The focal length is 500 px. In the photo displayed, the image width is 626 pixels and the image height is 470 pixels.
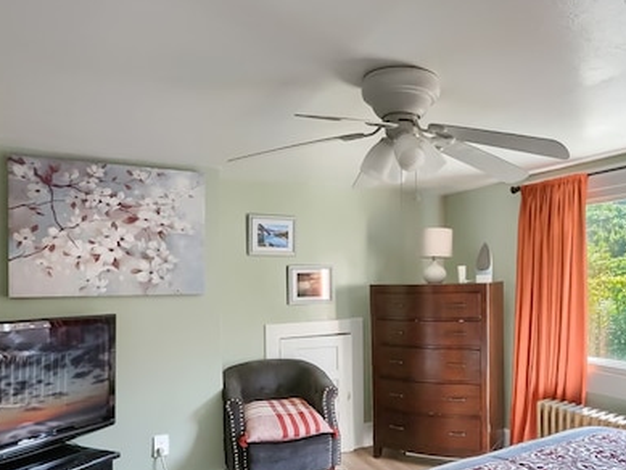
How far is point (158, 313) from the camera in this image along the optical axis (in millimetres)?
3415

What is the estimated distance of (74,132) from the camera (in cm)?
288

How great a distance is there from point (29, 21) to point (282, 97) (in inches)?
35.4

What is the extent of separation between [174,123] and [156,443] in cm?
203

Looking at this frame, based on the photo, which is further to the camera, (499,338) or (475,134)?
(499,338)

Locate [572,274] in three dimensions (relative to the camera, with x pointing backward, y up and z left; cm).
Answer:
(-327, -27, -181)

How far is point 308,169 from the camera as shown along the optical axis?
3.75 meters

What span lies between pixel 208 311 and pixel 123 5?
232 centimetres

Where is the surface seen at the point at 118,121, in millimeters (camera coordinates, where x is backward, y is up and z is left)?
(-2672, 543, 924)

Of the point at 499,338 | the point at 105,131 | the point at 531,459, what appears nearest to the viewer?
the point at 531,459

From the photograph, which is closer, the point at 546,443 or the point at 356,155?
the point at 546,443

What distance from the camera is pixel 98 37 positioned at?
1773 millimetres

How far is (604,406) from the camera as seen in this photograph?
310 cm

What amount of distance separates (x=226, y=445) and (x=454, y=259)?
2.57m

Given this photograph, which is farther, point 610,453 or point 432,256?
point 432,256

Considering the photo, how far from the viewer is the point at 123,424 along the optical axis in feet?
10.7

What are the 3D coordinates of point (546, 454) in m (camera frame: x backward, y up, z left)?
(-1.87, -0.89, -0.95)

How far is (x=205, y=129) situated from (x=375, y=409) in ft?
8.65

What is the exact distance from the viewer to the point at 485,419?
353 cm

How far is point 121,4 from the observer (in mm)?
1556

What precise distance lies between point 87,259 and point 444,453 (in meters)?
2.82

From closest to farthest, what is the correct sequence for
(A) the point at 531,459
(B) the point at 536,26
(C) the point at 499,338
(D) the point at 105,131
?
(B) the point at 536,26 < (A) the point at 531,459 < (D) the point at 105,131 < (C) the point at 499,338

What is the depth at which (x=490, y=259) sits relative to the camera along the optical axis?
382cm
